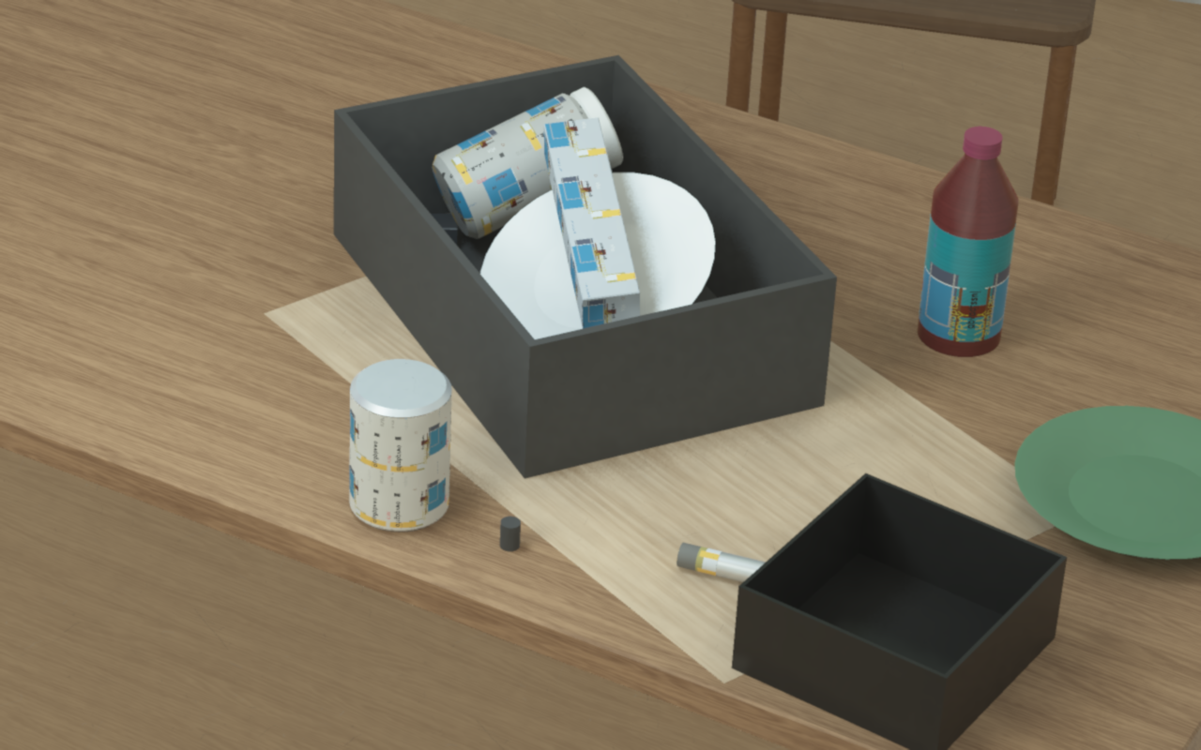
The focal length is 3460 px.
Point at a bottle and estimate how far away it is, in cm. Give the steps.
Position in the image: (968, 251)
Edge pixels: (956, 356), (984, 126)
Size in pixels = sqrt((984 - 956)^2 + (356 - 126)^2) = 232 px
Actual size ≈ 19.4 cm
Depth = focal length * actual size / size in pixels = 3460 * 19.4 / 232 = 289.3 cm
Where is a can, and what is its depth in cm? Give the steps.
Position in the image: (400, 444)
Edge pixels: (399, 532), (401, 359)
Size in pixels = sqrt((401 - 399)^2 + (532 - 359)^2) = 173 px
Actual size ≈ 12.7 cm
Depth = focal length * actual size / size in pixels = 3460 * 12.7 / 173 = 254.0 cm
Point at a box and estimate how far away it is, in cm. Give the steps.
Position in the image: (591, 222)
Edge pixels: (560, 227), (620, 213)
Size in pixels = sqrt((620 - 560)^2 + (227 - 213)^2) = 62 px
Actual size ≈ 4.9 cm
Depth = focal length * actual size / size in pixels = 3460 * 4.9 / 62 = 273.5 cm
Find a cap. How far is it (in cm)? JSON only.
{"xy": [509, 533], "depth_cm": 253.2}
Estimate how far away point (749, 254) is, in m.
2.766
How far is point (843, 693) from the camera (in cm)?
238.6
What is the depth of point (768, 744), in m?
3.649
